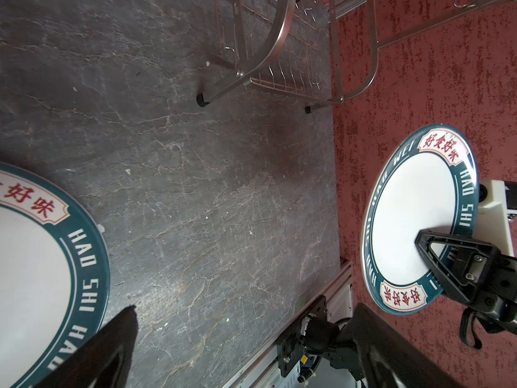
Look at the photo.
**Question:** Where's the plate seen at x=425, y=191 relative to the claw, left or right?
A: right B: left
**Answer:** A

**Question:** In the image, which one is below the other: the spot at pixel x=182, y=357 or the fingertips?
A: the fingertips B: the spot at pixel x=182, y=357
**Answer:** B

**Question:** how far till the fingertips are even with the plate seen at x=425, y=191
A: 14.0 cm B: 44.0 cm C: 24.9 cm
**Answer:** A

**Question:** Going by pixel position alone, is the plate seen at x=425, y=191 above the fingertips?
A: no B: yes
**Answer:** B

